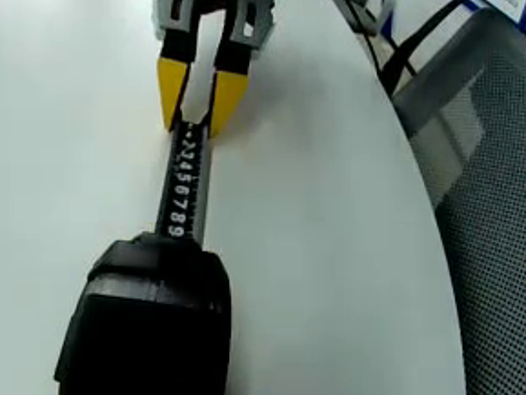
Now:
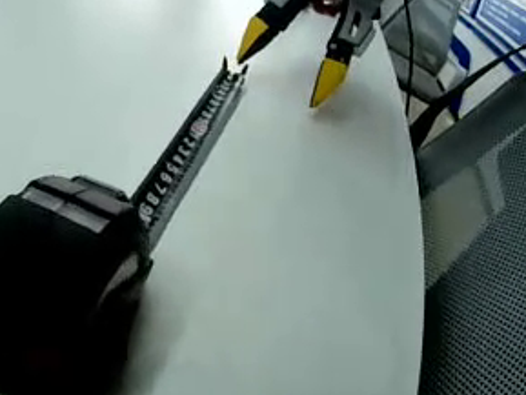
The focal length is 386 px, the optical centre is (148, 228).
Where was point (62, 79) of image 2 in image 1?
[24, 100]
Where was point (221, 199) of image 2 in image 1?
[231, 197]
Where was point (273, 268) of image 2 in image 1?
[301, 255]
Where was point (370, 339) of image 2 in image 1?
[401, 299]
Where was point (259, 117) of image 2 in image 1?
hidden
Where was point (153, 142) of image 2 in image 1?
[145, 151]
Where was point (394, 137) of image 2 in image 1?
[362, 89]
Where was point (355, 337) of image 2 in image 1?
[388, 301]
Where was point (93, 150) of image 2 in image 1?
[86, 174]
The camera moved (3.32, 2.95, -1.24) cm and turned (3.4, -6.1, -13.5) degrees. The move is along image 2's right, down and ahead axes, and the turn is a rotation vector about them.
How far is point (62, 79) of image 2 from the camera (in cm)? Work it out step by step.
Same point in image 1: (24, 100)
Lens distortion: too large to triangulate
Depth by eye ≈ 33.2 cm
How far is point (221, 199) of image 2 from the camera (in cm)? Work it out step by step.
Same point in image 1: (231, 197)
Lens distortion: small
Corrected for the turn = (231, 197) rotated by (-3.4, 6.1, 13.5) degrees = (277, 245)
Parallax in x = 277 - 221 = 56 px
Pixels from centre = 277 - 148 = 129 px
Depth = (focal length · move right - pixels from centre · move ahead) / parallax = (386 · 3.32 - 129 · (-1.24)) / 56 = (1281.52 - (-159.96)) / 56 = 1441.48 / 56 = 25.7 cm
